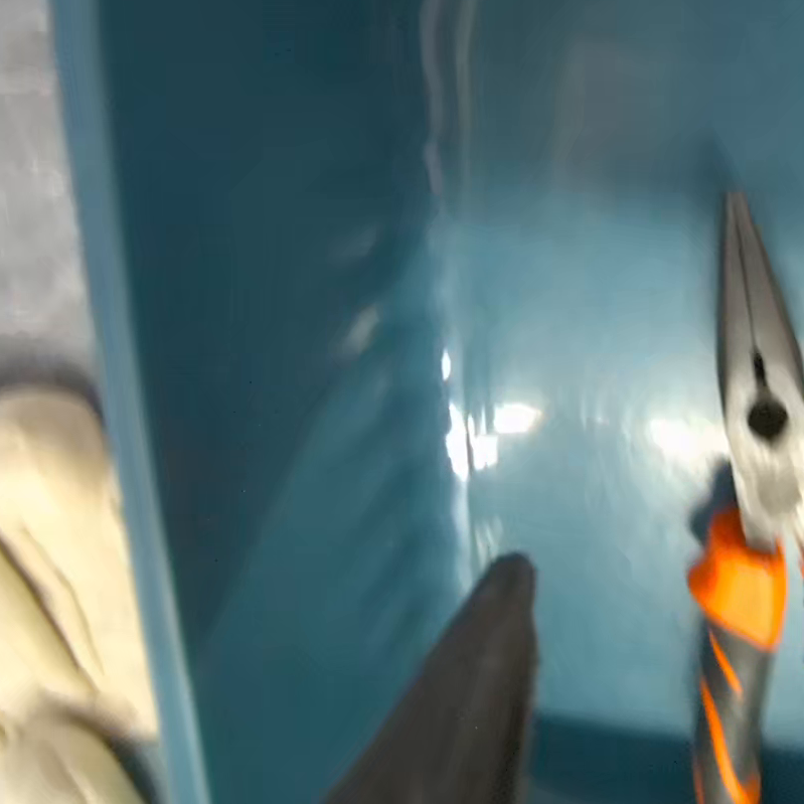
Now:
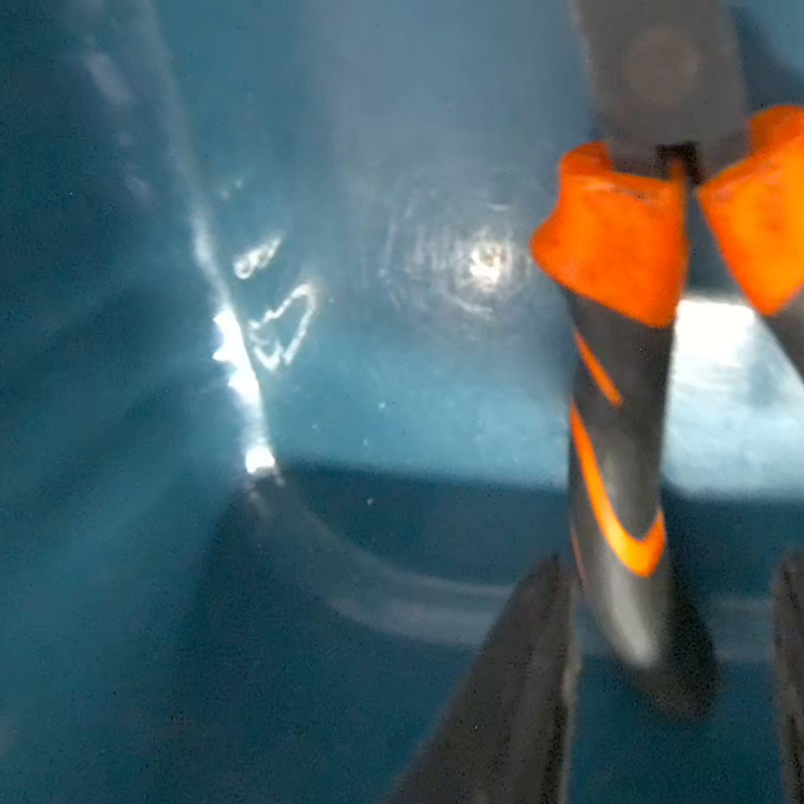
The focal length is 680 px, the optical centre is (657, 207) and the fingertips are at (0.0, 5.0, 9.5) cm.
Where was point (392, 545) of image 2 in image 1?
[546, 773]
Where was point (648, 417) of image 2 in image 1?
[759, 701]
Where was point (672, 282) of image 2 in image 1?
[778, 621]
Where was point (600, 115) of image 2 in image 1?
[741, 511]
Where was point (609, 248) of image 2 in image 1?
[741, 595]
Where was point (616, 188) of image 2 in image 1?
[748, 558]
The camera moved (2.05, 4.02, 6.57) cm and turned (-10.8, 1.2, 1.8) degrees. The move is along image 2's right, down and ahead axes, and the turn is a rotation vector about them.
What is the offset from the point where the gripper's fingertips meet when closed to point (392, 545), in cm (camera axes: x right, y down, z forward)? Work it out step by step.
In image 1: (546, 773)
Lens distortion: small
Corrected for the turn = (546, 773) rotated by (10.8, -1.2, -1.8) degrees = (560, 588)
Parallax in x = 560 - 392 = 168 px
Pixels from centre = 560 - 657 = -97 px
Depth = (focal length · move right - pixels from centre · move ahead) / parallax = (680 · 2.05 - (-97) · 6.57) / 168 = (1394 - (-637.29)) / 168 = 2031.29 / 168 = 12.1 cm
Right of the camera ≈ -4.7 cm
Down from the camera ≈ 5.7 cm
From the fingertips = (right, down, depth) - fingertips = (-4.7, 5.7, 12.1) - (0.0, 5.0, 9.5) = (-4.7, 0.7, 2.6) cm
If I closed now, would that point be between the fingertips? no
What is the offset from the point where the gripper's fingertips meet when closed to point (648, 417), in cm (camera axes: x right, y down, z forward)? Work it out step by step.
In image 1: (759, 701)
Lens distortion: small, but non-square pixels can throw off triangulation
Depth by eye ≈ 9.2 cm
Right of the camera = (x - centre x) · depth / focal length = (648 - 657) · 9.2 / 680 = -0.1 cm
Down from the camera = (y - centre y) · depth / focal length = (417 - 207) · 9.2 / 680 = 2.8 cm
From the fingertips = (right, down, depth) - fingertips = (-0.1, 2.8, 9.2) - (0.0, 5.0, 9.5) = (-0.1, -2.2, -0.3) cm
If I closed now, would that point be between the fingertips? no
